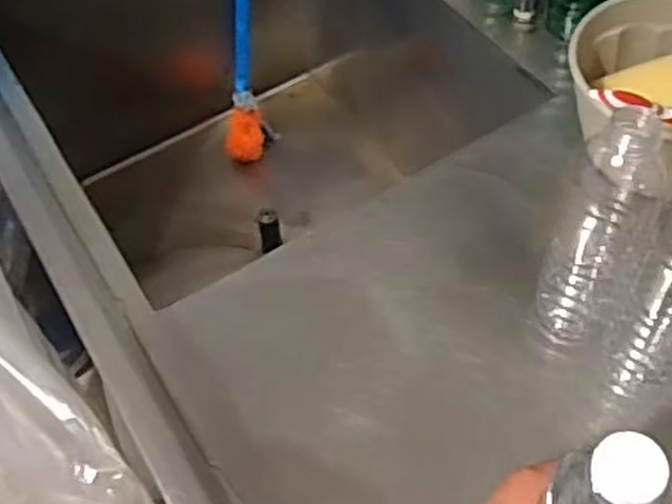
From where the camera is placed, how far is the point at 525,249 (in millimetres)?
673

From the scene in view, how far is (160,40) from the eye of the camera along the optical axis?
1.218 meters

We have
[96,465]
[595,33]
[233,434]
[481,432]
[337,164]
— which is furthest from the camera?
[337,164]

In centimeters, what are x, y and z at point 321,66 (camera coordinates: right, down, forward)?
(-2.4, -30.2, 128.9)

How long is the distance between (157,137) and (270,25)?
0.261 metres

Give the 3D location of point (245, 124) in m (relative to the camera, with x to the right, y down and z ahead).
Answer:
(-0.136, -0.191, 1.188)

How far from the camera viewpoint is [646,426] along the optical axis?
0.571m

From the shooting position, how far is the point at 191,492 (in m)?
0.568

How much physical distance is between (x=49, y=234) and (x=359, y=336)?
0.938 feet

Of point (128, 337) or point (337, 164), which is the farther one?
point (337, 164)

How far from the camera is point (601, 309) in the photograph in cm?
58.7

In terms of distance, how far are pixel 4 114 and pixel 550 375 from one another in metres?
0.575

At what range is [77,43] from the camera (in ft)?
3.535

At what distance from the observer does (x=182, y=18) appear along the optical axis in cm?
124.3

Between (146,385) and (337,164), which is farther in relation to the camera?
(337,164)

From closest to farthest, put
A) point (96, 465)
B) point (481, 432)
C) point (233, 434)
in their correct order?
point (96, 465)
point (481, 432)
point (233, 434)

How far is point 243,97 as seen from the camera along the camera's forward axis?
1.220m

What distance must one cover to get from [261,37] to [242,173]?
208 mm

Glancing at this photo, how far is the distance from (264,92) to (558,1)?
1.911 ft

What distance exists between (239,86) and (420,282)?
2.201ft

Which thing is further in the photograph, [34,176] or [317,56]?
[317,56]

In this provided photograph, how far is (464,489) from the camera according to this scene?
53.8 centimetres

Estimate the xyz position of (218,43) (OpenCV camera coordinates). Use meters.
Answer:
(-0.195, -0.345, 1.311)
